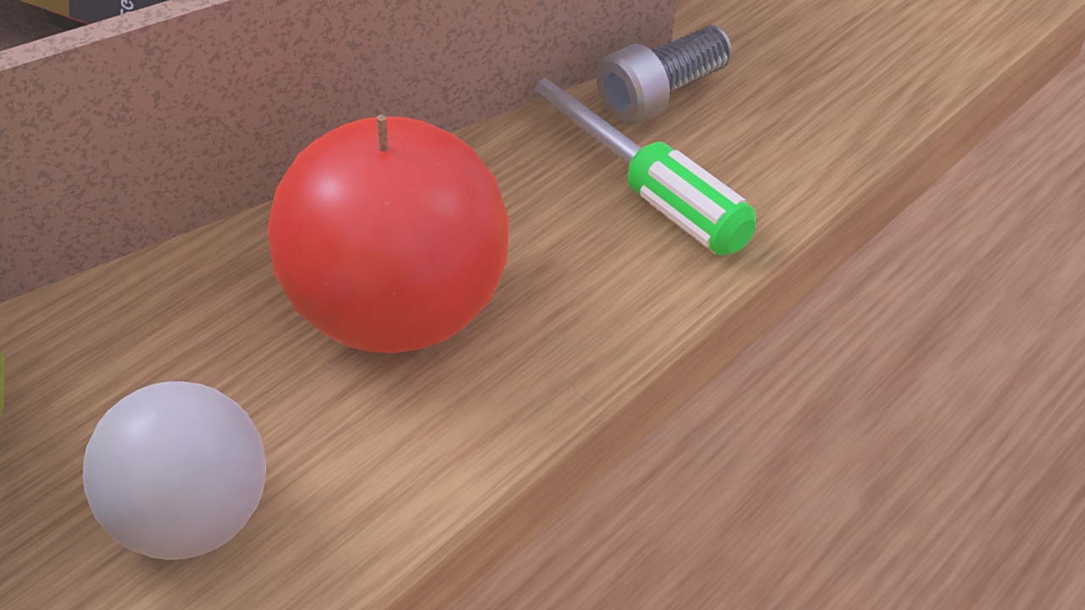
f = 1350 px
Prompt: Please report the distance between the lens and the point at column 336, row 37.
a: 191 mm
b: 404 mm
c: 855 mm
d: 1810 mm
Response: b

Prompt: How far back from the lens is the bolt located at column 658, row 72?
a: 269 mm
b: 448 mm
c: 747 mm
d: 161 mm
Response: b

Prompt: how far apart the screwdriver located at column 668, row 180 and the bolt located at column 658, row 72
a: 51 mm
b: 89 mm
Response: a

